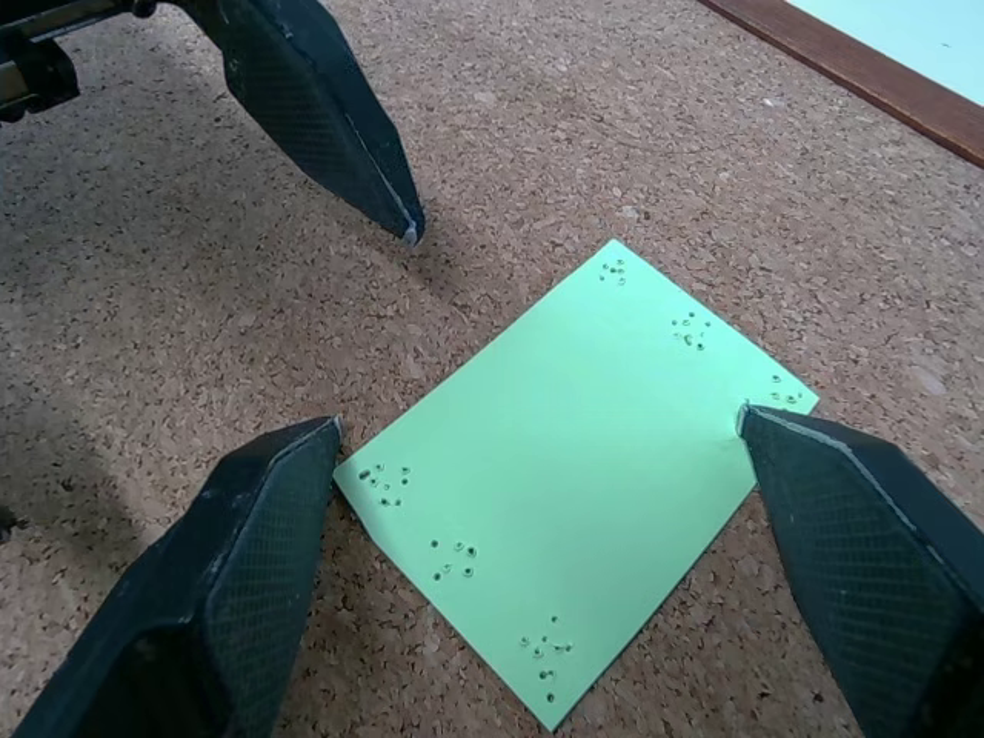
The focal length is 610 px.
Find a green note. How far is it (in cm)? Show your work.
Position in the image: (548, 492)
Edges: (484, 349), (688, 569)
Apparent span = √((688 − 484)² + (569 − 349)²) = 300 px
Real span ≈ 5.2 cm
Distance = focal length × real span / apparent span = 610 × 5.2 / 300 = 10.6 cm
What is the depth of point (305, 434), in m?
0.087
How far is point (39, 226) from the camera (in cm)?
13.4
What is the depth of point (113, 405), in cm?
10.9
